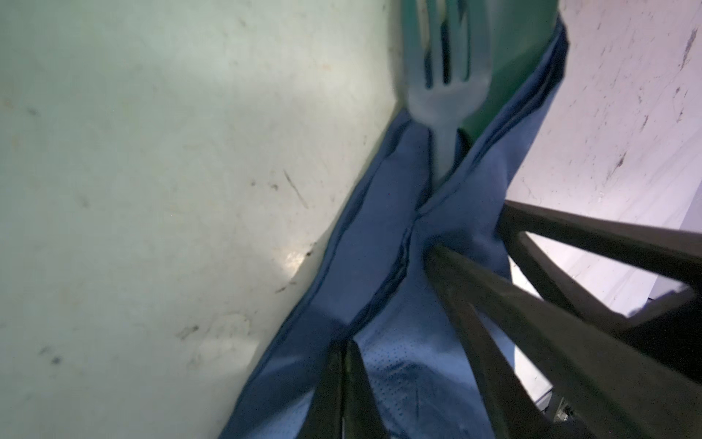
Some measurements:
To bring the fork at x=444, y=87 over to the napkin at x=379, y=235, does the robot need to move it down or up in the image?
Down.
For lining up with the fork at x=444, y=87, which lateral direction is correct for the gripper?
Right.
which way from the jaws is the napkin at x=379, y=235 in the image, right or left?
Right.
